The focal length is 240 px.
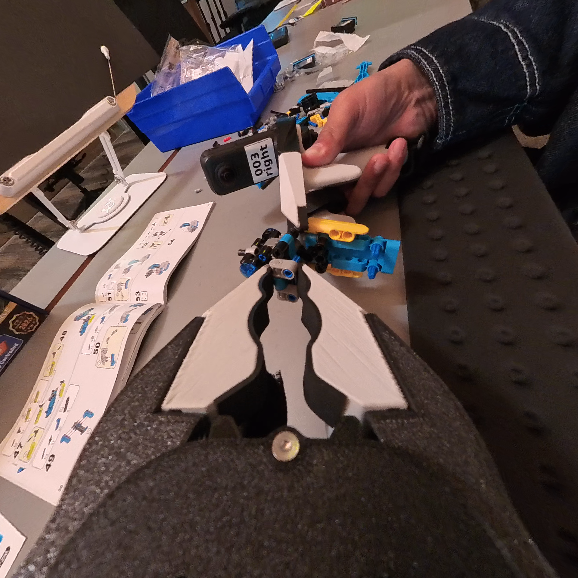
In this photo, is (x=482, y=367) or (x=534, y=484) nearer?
(x=534, y=484)

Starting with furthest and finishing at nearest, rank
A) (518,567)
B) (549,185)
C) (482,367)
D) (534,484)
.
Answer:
(549,185)
(482,367)
(534,484)
(518,567)

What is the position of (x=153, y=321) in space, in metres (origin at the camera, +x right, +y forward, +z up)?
(-0.158, 0.281, -0.037)

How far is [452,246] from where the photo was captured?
18.4 centimetres

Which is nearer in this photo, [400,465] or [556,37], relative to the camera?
[400,465]

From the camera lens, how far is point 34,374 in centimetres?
29.9

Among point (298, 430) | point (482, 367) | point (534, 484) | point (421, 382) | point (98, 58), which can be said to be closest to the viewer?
point (421, 382)

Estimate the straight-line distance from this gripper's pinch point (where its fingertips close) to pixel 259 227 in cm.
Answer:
17.5

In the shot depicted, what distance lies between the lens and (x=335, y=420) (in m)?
0.073

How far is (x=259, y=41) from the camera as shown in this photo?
0.521 meters

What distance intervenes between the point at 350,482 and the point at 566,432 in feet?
0.444

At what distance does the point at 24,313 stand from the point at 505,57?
593 mm

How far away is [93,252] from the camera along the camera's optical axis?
0.417 meters

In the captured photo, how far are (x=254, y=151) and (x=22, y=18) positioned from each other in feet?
1.304

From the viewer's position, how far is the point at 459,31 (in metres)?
0.188

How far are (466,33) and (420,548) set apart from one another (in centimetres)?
30.4

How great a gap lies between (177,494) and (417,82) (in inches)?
11.21

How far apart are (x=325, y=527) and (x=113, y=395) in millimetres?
267

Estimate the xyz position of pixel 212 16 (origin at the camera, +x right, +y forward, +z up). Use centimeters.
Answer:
(-94.6, 300.8, 338.5)

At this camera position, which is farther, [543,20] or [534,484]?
[543,20]

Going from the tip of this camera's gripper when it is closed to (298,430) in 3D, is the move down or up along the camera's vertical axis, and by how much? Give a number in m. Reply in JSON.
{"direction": "down", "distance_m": 0.114}

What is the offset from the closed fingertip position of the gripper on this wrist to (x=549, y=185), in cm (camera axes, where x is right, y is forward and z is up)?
(21.9, 5.1, 7.2)

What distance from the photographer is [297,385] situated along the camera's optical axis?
0.189 meters

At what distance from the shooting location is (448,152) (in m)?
0.235

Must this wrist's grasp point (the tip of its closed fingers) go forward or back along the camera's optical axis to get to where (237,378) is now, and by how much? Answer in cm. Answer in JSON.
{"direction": "back", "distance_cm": 8.3}

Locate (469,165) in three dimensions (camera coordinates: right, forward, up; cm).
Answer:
(16.1, 21.7, 11.0)

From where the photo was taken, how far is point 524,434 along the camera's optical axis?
11.6 centimetres
